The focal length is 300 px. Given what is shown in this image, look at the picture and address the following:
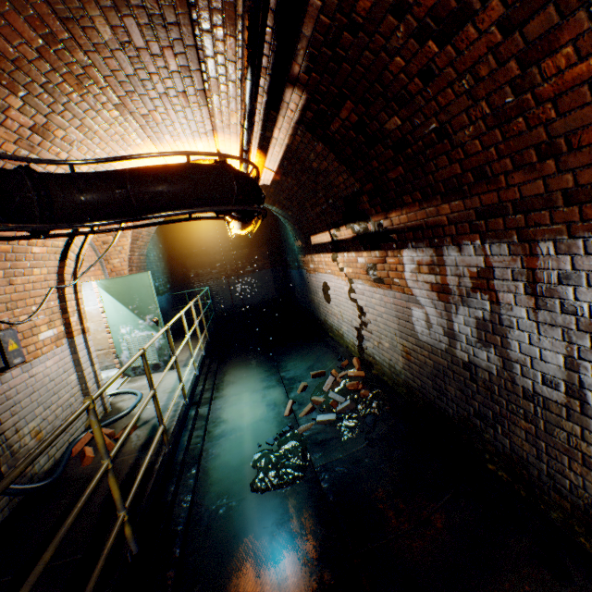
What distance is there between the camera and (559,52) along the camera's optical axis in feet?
4.39

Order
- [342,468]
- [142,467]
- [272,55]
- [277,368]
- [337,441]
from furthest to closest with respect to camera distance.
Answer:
[277,368] → [337,441] → [342,468] → [142,467] → [272,55]

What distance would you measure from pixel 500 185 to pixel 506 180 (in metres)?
0.05

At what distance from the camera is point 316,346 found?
7.92 m

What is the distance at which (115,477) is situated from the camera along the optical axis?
2.29 m

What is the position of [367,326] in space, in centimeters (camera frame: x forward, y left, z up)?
(494, -120, -50)

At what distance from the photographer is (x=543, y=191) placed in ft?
5.66

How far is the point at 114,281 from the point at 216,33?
5043 mm

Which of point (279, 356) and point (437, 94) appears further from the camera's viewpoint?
point (279, 356)

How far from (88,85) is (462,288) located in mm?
3825

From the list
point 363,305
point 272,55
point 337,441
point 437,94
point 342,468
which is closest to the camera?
point 437,94

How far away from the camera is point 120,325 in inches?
240

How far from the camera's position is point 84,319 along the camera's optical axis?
457cm

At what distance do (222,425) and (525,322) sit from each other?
5.20m

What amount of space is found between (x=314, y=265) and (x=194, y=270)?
23.0 feet

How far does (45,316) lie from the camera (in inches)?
155

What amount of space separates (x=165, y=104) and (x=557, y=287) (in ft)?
12.3

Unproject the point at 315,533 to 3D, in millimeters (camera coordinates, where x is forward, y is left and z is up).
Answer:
(3225, -217, -2585)

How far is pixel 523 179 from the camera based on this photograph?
1807mm

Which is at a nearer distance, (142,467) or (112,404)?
(142,467)

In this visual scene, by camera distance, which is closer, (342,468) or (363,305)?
(342,468)

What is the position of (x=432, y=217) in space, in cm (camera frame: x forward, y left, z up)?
(272, -125, 72)

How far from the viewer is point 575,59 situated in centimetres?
131
